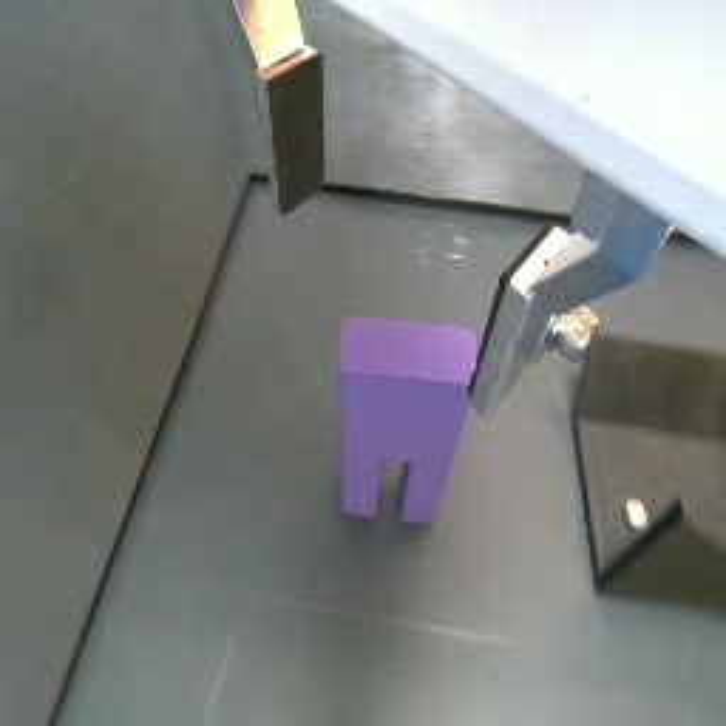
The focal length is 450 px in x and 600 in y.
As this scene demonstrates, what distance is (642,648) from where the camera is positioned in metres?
0.216

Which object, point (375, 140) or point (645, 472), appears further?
point (375, 140)

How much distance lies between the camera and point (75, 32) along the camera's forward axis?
0.272m

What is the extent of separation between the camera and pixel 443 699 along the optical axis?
205 mm

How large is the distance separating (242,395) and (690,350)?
26.8 cm

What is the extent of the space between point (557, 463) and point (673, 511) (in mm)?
87

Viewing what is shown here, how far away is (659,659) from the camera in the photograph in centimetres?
21.4

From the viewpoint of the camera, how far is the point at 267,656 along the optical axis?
0.212 m

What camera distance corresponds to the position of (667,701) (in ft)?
0.675

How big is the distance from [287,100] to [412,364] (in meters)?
0.081

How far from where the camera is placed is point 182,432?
0.267 metres

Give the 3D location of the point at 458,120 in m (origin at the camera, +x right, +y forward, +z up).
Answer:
(0.083, 0.354, 0.148)

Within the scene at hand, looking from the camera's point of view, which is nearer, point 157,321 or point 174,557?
point 174,557

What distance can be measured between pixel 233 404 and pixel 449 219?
0.677 ft

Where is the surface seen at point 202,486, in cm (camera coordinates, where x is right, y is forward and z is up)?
(-8.6, 25.2, -5.1)

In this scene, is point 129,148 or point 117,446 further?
point 129,148

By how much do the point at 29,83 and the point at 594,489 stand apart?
357 mm

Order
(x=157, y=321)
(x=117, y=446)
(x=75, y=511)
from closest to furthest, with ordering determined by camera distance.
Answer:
(x=75, y=511), (x=117, y=446), (x=157, y=321)

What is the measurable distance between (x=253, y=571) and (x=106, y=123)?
0.736ft

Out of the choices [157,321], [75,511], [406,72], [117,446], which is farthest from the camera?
[406,72]

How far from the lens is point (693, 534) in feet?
0.572

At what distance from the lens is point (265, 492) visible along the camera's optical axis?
0.251m

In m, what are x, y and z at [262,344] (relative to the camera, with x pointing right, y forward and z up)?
(-0.062, 0.300, 0.011)
